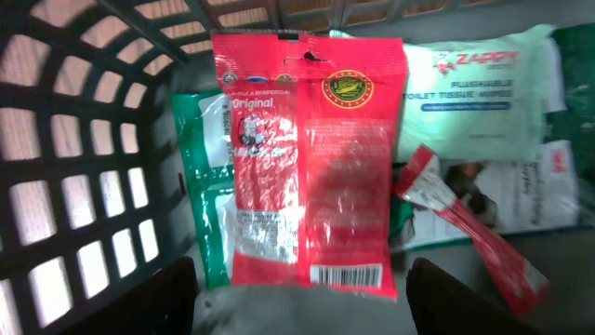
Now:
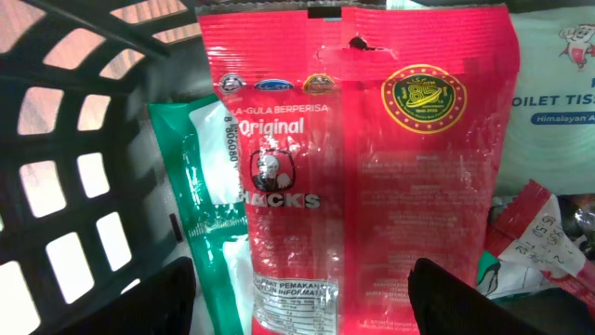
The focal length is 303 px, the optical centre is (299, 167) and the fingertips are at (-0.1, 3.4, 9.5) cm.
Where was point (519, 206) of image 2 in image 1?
[413, 162]
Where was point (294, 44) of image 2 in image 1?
[269, 55]
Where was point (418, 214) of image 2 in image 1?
[345, 161]
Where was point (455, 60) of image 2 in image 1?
[368, 68]
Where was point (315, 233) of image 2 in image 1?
[279, 175]
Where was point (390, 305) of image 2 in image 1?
[329, 228]
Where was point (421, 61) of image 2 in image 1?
[348, 68]
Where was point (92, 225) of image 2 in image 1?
[126, 171]
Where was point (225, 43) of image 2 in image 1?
[226, 53]
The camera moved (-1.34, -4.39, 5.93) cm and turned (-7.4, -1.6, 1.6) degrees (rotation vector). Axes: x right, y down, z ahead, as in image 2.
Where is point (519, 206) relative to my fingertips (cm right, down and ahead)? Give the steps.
In image 1: (413, 162)
Lens distortion: small
Without the rotation = (413, 162) rotated by (7.4, 1.6, -1.6) degrees = (423, 119)
Shift in x = 423 - 519 = -96 px
Pixels from centre = 423 - 299 = 124 px
Depth = (focal length · move right - pixels from centre · move ahead) / shift = (303 · (-1.34) - 124 · 5.93) / (-96) = (-406.02 - 735.32) / (-96) = -1141.34 / (-96) = 11.9 cm
Right of the camera = (x - centre x) · depth / focal length = (519 - 299) · 11.9 / 303 = 8.6 cm
Down from the camera = (y - centre y) · depth / focal length = (206 - 167) · 11.9 / 303 = 1.5 cm
From the fingertips = (right, down, depth) - fingertips = (8.6, 1.5, 11.9) - (-0.1, 3.4, 9.5) = (8.7, -1.9, 2.4) cm
Between the fingers? no
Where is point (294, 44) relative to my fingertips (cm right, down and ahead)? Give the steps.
In image 1: (269, 55)
Lens distortion: small
Without the rotation = (269, 55) rotated by (7.4, 1.6, -1.6) degrees = (272, 9)
Shift in y = 9 - 44 = -35 px
Pixels from centre = 9 - 167 = -158 px
Depth = (focal length · move down - pixels from centre · move ahead) / shift = (303 · (-4.39) - (-158) · 5.93) / (-35) = (-1330.17 - (-936.94)) / (-35) = -393.23 / (-35) = 11.2 cm
Right of the camera = (x - centre x) · depth / focal length = (294 - 299) · 11.2 / 303 = -0.2 cm
Down from the camera = (y - centre y) · depth / focal length = (44 - 167) · 11.2 / 303 = -4.5 cm
From the fingertips = (right, down, depth) - fingertips = (-0.2, -4.5, 11.2) - (-0.1, 3.4, 9.5) = (-0.1, -7.9, 1.7) cm
Between the fingers? no
